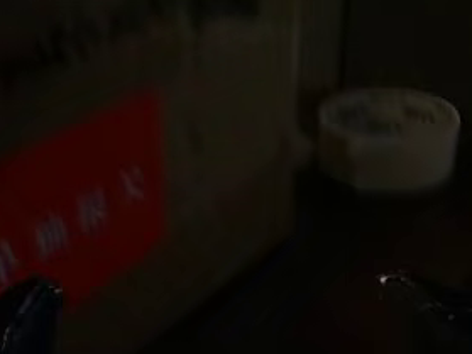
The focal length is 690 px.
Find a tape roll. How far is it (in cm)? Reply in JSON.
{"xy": [388, 134], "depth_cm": 43.7}
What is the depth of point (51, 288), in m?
0.107
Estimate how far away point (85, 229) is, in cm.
25.8
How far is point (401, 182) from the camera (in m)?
0.434
